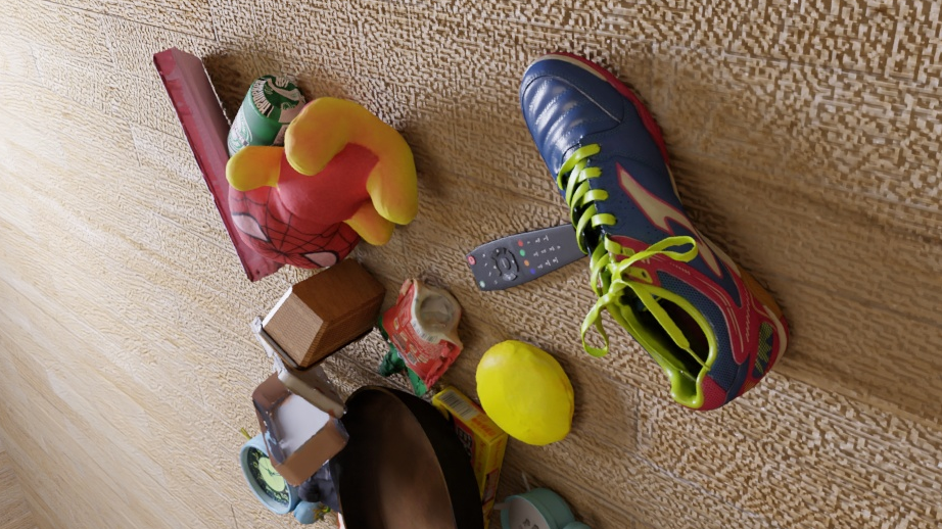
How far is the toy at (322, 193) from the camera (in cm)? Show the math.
Endpoints: (226, 181), (417, 181)
Real span: about 16.3 cm
Apparent span = 417 - 226 = 191 px
Focal length: about 940 px
Depth = focal length * real span / apparent span = 940 * 16.3 / 191 = 80.2 cm
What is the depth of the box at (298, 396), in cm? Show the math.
Endpoints: (259, 317), (305, 481)
Real span: about 17.3 cm
Apparent span = sqrt((305 - 259)^2 + (481 - 317)^2) = 170 px
Depth = focal length * real span / apparent span = 940 * 17.3 / 170 = 95.7 cm
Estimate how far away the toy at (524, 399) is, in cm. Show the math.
Endpoints: (525, 342), (526, 443)
Real span: about 8.1 cm
Apparent span = sqrt((526 - 525)^2 + (443 - 342)^2) = 101 px
Depth = focal length * real span / apparent span = 940 * 8.1 / 101 = 75.4 cm
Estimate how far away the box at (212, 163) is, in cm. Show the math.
Endpoints: (172, 47), (269, 274)
Real span: about 24.4 cm
Apparent span = sqrt((269 - 172)^2 + (274 - 47)^2) = 247 px
Depth = focal length * real span / apparent span = 940 * 24.4 / 247 = 92.9 cm
